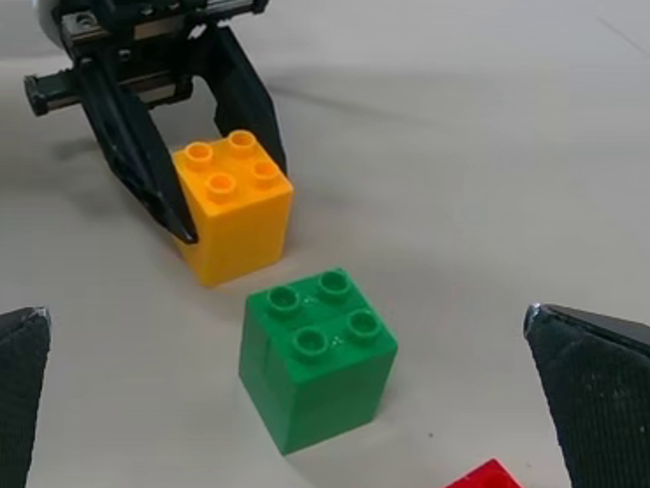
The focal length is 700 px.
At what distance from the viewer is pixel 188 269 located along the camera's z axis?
23.3 cm

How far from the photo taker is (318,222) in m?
0.259

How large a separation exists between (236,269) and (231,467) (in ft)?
0.228

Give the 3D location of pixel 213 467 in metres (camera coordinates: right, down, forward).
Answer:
(-0.030, 0.060, 0.183)

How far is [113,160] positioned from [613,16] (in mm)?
314

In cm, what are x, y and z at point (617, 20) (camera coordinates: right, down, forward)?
(16.0, -12.4, 41.3)

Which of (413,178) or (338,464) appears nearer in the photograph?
(338,464)

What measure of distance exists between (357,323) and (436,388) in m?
0.046

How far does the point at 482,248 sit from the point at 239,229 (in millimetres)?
92

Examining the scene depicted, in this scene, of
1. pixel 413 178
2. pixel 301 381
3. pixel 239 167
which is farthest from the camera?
pixel 413 178

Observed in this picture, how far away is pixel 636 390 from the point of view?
0.269ft

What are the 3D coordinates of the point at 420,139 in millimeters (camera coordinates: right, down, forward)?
(40, -44, 304)

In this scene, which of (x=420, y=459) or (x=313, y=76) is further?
(x=313, y=76)

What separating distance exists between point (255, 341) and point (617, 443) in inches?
4.35

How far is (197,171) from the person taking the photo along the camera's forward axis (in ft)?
0.704

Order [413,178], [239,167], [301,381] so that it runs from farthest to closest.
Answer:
[413,178] > [239,167] > [301,381]

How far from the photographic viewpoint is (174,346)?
0.209 m

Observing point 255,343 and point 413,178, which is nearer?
point 255,343

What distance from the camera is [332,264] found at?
0.801ft

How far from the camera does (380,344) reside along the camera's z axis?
17.8 cm

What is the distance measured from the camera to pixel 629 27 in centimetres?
41.0

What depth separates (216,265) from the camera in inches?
8.78

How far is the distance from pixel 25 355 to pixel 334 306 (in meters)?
0.106
